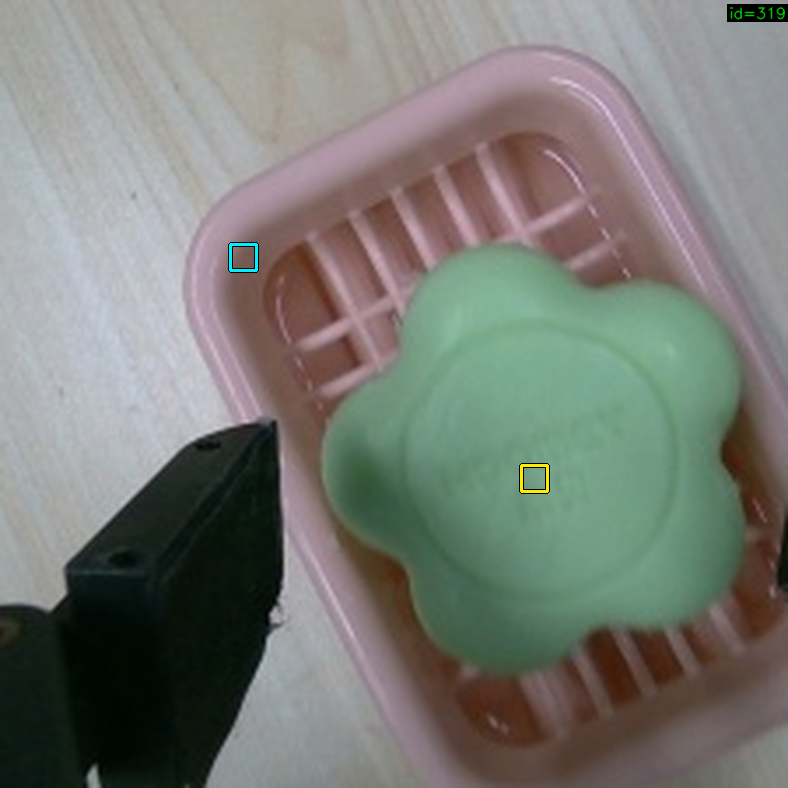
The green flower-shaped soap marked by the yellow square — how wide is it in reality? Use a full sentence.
To grasp the green flower-shaped soap marked by the yellow square, the gripper must open about 2.3 inches.

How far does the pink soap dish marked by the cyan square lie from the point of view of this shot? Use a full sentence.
The pink soap dish marked by the cyan square appears at a camera distance of 5.1 inches.

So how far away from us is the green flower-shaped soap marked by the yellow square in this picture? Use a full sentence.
The green flower-shaped soap marked by the yellow square has a depth from the camera of 4.2 inches.

